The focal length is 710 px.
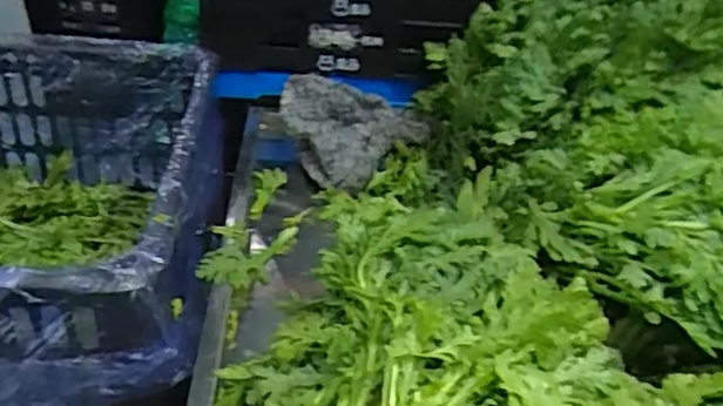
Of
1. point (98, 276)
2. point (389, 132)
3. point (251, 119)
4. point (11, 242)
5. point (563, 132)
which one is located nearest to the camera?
point (98, 276)

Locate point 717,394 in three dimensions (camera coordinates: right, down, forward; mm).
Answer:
(215, 116, 432)

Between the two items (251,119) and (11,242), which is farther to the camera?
(251,119)

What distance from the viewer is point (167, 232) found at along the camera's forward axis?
60.6 centimetres

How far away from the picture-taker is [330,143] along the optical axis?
0.87 metres

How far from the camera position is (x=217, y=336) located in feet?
2.02

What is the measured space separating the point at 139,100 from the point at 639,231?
64.8 cm

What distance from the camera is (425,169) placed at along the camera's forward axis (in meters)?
0.79

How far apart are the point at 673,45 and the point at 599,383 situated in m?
0.41

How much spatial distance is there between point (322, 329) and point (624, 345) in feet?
0.80

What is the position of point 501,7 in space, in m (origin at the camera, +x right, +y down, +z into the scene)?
(0.176, -0.246, 0.897)

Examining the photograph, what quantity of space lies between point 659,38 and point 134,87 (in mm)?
634

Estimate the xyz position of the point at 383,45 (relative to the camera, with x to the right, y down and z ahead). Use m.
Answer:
(0.030, -0.217, 0.981)

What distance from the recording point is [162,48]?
93.4 cm

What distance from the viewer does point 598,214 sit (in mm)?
560

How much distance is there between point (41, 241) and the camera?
2.549ft

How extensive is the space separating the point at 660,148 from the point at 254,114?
559mm

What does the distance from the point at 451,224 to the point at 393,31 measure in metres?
0.48

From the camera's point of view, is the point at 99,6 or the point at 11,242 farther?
the point at 99,6

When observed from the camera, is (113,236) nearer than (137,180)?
Yes

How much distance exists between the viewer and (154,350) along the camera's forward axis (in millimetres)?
565

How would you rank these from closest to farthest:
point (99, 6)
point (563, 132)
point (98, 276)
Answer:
point (98, 276) < point (563, 132) < point (99, 6)

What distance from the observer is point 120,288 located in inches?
21.05
